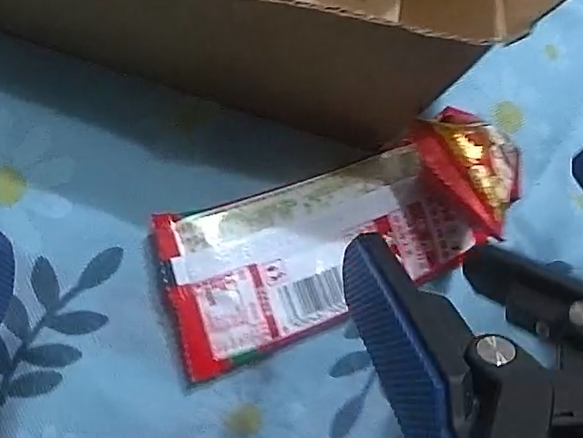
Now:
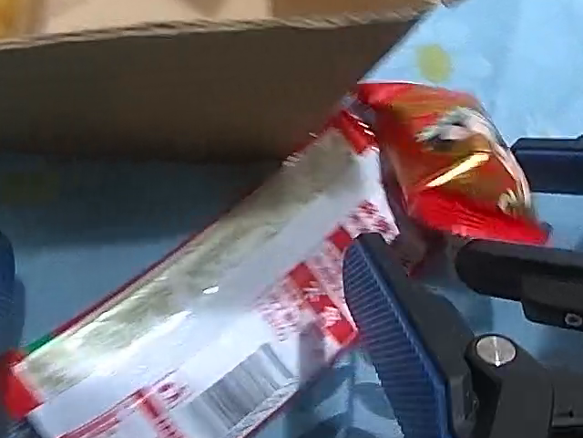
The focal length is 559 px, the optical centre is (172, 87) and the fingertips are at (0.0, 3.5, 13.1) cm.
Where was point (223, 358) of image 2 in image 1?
[315, 262]
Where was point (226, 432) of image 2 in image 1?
[301, 318]
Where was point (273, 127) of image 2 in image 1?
[384, 113]
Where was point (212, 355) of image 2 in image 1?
[308, 258]
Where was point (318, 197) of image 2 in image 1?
[405, 179]
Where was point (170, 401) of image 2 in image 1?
[271, 279]
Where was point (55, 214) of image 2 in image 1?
[210, 141]
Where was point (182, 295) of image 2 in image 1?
[300, 209]
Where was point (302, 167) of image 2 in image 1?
[395, 158]
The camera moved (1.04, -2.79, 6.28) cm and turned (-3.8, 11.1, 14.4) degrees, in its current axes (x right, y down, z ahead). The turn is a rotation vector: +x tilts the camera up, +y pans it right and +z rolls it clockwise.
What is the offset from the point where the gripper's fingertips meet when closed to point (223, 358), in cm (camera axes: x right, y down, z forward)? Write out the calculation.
In image 1: (315, 262)
Lens distortion: too large to triangulate
Depth by eye ≈ 13.2 cm
Right of the camera ≈ 1.3 cm
Down from the camera ≈ 7.0 cm
From the fingertips = (right, down, depth) - fingertips = (1.3, 7.0, 13.2) - (0.0, 3.5, 13.1) = (1.3, 3.5, 0.1) cm
If I closed now, would that point be between the fingertips? no
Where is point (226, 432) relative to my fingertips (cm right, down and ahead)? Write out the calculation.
In image 1: (301, 318)
Lens distortion: too large to triangulate
Depth by eye ≈ 12.4 cm
Right of the camera ≈ 1.4 cm
Down from the camera ≈ 8.9 cm
From the fingertips = (right, down, depth) - fingertips = (1.4, 8.9, 12.4) - (0.0, 3.5, 13.1) = (1.4, 5.4, -0.7) cm
If I closed now, would that point be between the fingertips? no
